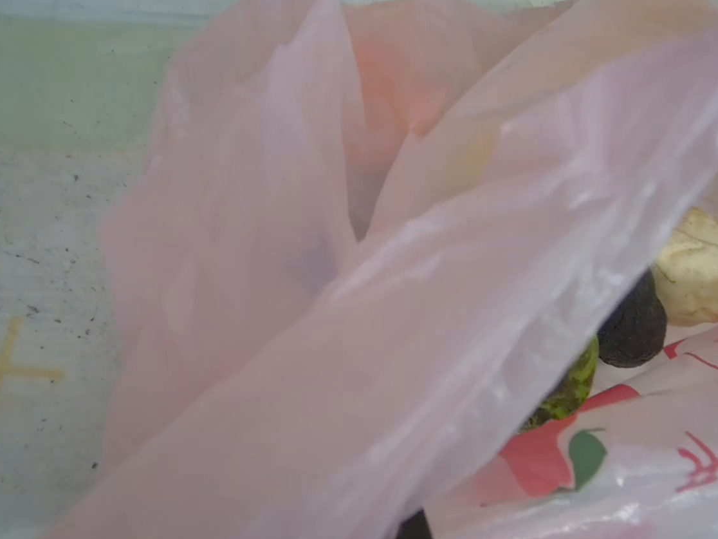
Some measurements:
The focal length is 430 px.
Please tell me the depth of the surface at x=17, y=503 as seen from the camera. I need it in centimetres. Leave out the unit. 13.6
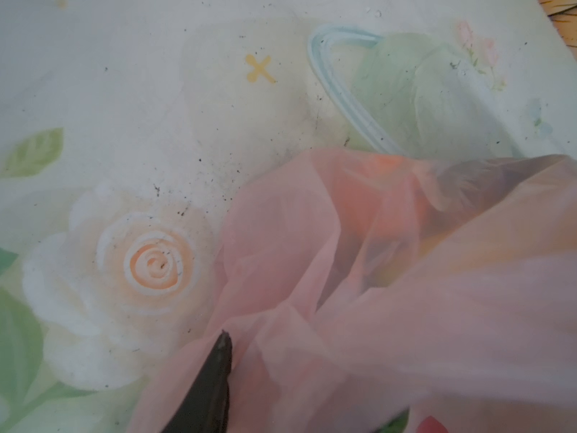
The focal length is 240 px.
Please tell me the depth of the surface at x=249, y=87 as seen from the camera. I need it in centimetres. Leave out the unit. 15.8
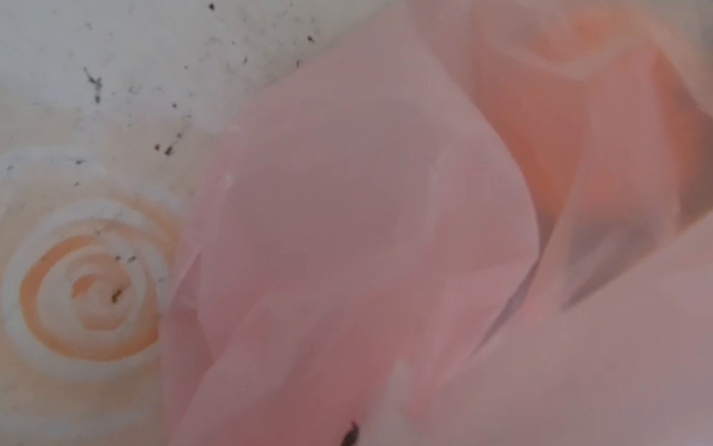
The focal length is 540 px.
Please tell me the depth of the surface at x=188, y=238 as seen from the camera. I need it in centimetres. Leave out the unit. 11.8
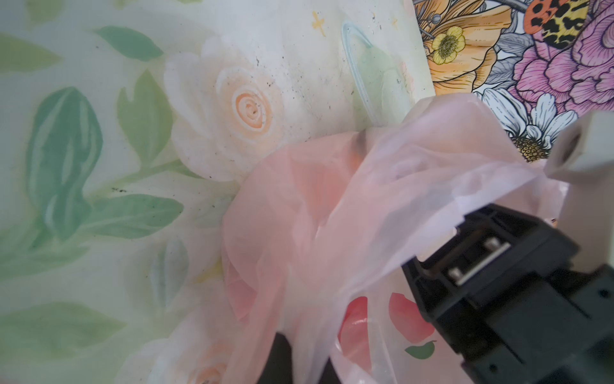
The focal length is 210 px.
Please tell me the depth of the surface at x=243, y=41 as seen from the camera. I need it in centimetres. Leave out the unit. 16.1
